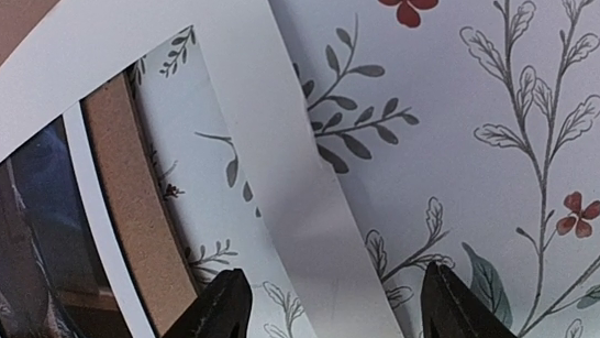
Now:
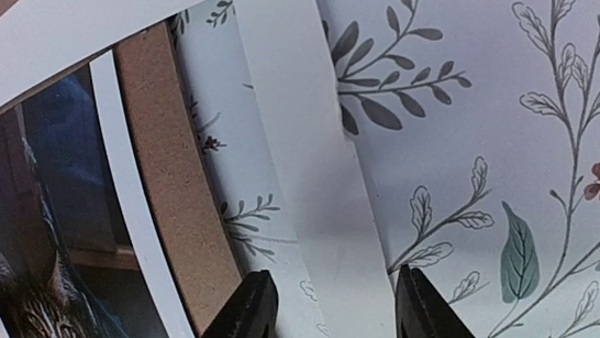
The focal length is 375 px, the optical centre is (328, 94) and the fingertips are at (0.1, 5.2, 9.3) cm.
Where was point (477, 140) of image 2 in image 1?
[429, 179]
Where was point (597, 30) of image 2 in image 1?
[560, 47]
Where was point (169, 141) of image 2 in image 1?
[133, 188]
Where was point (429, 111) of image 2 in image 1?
[375, 152]
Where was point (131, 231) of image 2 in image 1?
[108, 274]
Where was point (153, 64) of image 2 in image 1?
[115, 114]
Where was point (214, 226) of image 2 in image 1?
[179, 269]
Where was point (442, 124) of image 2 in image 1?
[390, 165]
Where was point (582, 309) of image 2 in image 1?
out of view
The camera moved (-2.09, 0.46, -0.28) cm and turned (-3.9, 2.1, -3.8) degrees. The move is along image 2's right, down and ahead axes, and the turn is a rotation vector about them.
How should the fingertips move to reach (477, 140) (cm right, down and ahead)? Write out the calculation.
Match in image 1: (429, 179)
Lens distortion: small
With the camera's turn undone = (429, 179) rotated by (3.9, -2.1, 3.8) degrees = (408, 158)
Shift in x = 408 - 477 = -69 px
Pixels from centre = 408 - 328 = 80 px
Depth = (focal length × move right - pixels from centre × move ahead) / shift = (375 × (-2.09) - 80 × (-0.28)) / (-69) = (-783.75 - (-22.4)) / (-69) = -761.35 / (-69) = 11.0 cm
Right of the camera ≈ 4.6 cm
Down from the camera ≈ 1.4 cm
From the fingertips = (right, down, depth) - fingertips = (4.6, 1.4, 11.0) - (0.1, 5.2, 9.3) = (4.5, -3.8, 1.7) cm
Between the fingers? no
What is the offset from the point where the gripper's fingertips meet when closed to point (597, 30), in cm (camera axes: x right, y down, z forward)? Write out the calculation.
Match in image 1: (560, 47)
Lens distortion: too large to triangulate
Depth ≈ 9.3 cm
Right of the camera ≈ 8.2 cm
Down from the camera ≈ -2.0 cm
From the fingertips = (right, down, depth) - fingertips = (8.2, -2.0, 9.3) - (0.1, 5.2, 9.3) = (8.1, -7.2, 0.0) cm
Between the fingers? no
